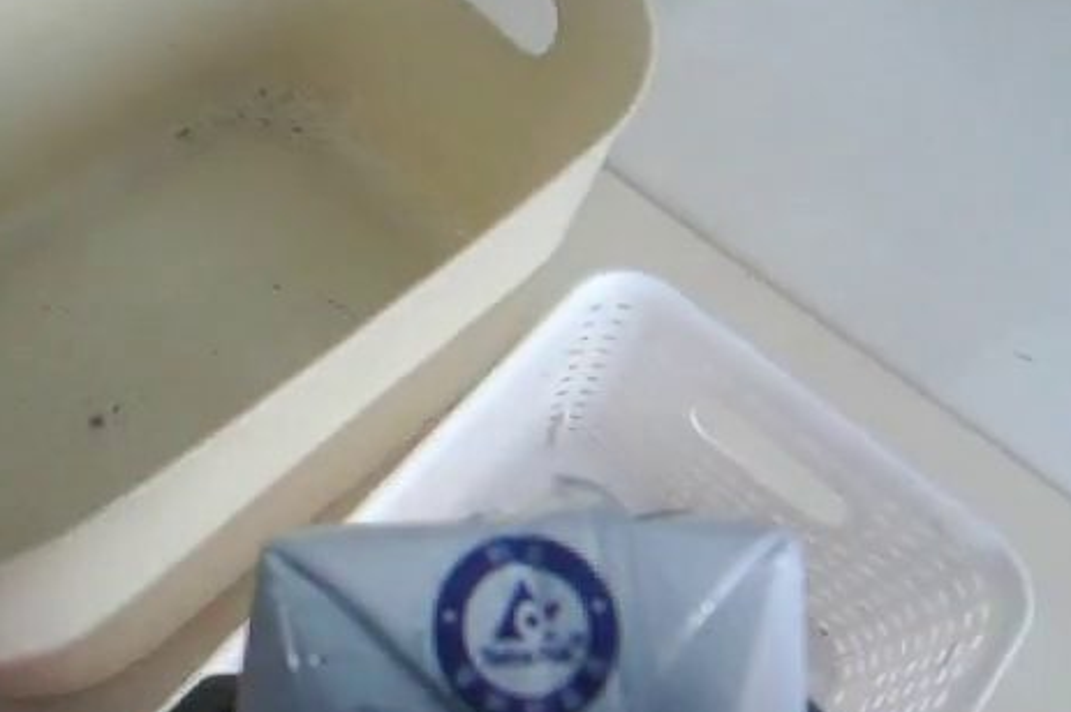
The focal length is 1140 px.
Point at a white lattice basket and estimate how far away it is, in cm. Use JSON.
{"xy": [630, 396], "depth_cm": 35.4}
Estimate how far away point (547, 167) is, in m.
0.352
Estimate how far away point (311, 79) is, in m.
0.420
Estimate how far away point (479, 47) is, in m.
0.353
